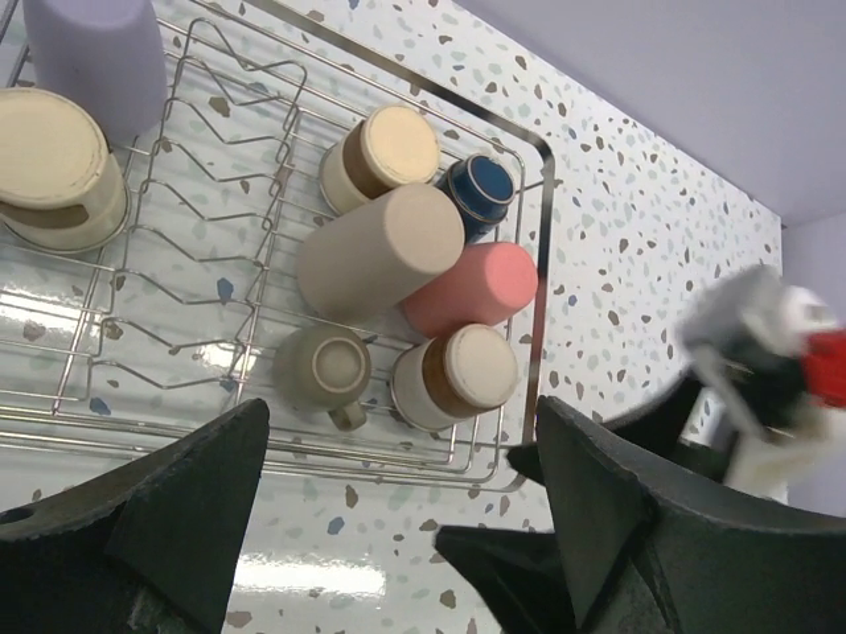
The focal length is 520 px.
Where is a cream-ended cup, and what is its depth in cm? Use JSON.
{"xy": [456, 377], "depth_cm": 37.2}
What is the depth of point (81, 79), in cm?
29.4
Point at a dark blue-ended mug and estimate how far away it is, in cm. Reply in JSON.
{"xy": [477, 184], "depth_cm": 41.5}
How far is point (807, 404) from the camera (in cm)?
14.1
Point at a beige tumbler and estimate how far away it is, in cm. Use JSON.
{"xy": [365, 260], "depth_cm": 34.1}
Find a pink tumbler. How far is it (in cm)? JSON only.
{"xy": [492, 283], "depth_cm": 38.1}
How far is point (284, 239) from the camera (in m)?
0.44
